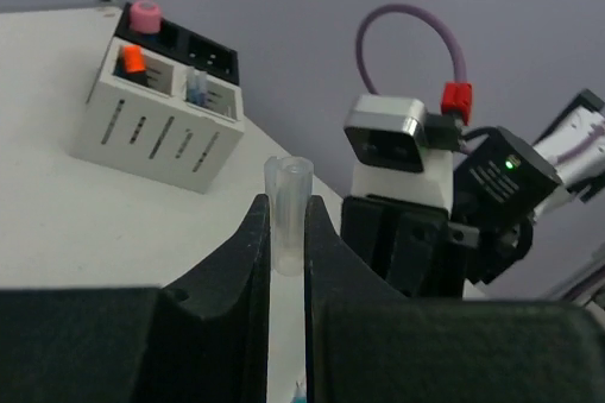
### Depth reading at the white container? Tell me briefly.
Looks like 58.7 centimetres.

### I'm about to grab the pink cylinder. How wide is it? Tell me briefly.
Roughly 4.3 centimetres.

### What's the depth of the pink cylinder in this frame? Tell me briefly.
Somewhere near 66.8 centimetres.

